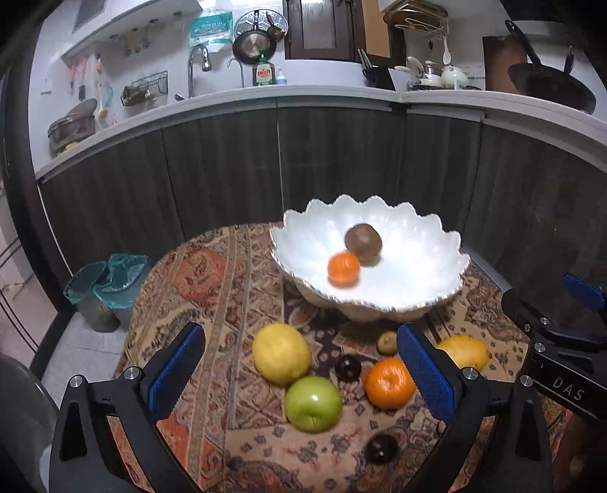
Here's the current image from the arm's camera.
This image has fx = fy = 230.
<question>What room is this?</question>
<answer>A kitchen</answer>
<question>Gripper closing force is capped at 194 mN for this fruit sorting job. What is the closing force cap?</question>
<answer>194 mN</answer>
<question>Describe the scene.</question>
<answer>A table with a patterned cloth holds a scalloped white bowl and several loose fruits, including a green apple. Black gripper jaws with blue pads reach in from the bottom of the view. Behind the table are dark cabinets, a pale counter and hanging kitchenware.</answer>
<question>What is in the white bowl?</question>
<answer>A small orange fruit and a brown fruit</answer>
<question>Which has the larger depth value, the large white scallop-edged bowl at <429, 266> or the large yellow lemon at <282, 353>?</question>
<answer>The large white scallop-edged bowl</answer>
